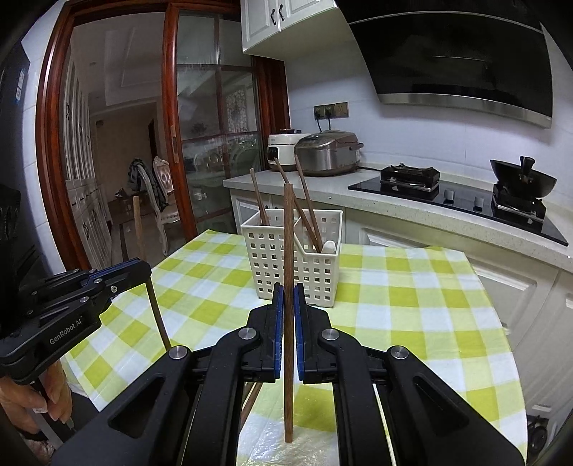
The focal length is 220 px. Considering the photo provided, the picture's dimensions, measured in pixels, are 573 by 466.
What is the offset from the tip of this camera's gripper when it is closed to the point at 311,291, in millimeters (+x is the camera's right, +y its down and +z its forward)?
(38, 52, 226)

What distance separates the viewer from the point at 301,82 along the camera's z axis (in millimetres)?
1248

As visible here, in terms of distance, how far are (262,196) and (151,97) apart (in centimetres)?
458.0

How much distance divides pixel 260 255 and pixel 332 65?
131.7 centimetres

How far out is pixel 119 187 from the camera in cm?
390.9

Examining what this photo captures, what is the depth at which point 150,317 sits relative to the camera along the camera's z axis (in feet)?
1.161

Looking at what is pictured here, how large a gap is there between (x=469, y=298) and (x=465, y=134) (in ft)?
2.815

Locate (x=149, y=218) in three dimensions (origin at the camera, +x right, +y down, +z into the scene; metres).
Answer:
(-2.688, -0.358, 3.672)

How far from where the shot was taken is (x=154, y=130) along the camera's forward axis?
13.888 feet

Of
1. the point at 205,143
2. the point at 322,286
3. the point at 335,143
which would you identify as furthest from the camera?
the point at 205,143

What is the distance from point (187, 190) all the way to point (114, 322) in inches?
39.42

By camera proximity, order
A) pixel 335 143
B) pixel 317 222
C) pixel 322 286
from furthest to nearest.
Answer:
1. pixel 335 143
2. pixel 317 222
3. pixel 322 286

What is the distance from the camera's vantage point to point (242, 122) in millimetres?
1373

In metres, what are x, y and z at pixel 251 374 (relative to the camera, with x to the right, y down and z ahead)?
(-0.013, 0.047, 0.065)

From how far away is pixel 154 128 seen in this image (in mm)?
4146

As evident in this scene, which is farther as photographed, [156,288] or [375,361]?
[156,288]

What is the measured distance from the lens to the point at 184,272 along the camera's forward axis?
50.0cm

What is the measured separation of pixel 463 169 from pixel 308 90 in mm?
1071

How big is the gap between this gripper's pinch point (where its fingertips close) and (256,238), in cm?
22.1

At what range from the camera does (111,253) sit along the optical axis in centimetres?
232.6

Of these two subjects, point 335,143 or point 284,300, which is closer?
point 284,300

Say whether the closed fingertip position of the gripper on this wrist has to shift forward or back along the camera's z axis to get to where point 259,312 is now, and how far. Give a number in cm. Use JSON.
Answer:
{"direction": "back", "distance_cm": 3.4}

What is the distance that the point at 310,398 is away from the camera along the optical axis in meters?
0.215

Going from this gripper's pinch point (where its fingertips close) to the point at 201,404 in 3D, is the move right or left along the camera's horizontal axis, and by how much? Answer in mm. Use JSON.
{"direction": "left", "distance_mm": 25}

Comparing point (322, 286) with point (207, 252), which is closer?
point (322, 286)

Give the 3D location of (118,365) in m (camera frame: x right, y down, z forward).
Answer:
(-0.283, 0.213, 0.239)

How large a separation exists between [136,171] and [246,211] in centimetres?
157.4
